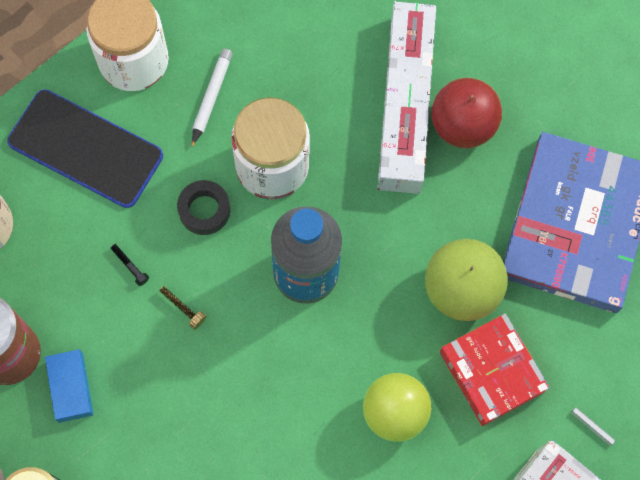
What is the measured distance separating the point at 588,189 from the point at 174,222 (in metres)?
0.435

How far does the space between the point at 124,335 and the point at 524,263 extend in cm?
41.6

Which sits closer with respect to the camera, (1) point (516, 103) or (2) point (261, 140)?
(2) point (261, 140)

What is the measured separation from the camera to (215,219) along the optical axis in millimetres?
1273

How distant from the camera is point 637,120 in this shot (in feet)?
4.375

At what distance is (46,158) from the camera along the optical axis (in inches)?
51.24

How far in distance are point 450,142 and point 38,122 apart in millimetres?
439

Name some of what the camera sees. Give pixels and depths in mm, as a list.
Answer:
- marker (211, 94): 1321 mm

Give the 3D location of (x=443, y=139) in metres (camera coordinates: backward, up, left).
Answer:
(-1.298, 0.106, -0.130)

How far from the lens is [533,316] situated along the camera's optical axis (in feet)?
4.160

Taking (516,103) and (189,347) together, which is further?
(516,103)

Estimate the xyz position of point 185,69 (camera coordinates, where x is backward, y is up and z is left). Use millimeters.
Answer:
(-1343, 186, 147)

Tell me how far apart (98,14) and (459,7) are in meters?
0.400

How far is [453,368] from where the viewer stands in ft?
4.026

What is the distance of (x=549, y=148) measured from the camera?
4.251ft

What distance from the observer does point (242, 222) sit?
129.3 cm

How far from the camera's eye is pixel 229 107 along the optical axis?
1.331 metres

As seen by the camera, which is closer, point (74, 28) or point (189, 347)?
point (189, 347)
